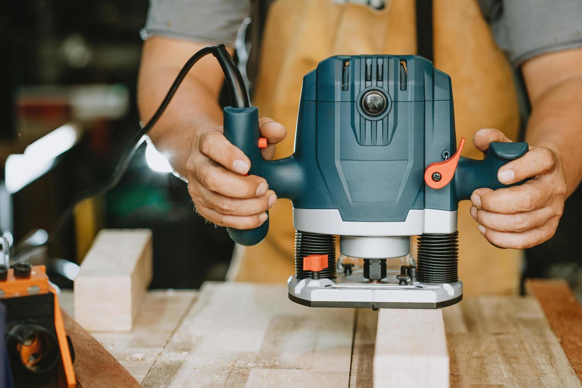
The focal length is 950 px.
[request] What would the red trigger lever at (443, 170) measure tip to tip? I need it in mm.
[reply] 58 mm
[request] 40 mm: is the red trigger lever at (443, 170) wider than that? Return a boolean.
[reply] false
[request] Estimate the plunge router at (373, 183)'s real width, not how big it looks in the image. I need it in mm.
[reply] 303 mm
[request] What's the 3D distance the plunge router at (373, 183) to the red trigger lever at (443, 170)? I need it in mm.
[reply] 69 mm
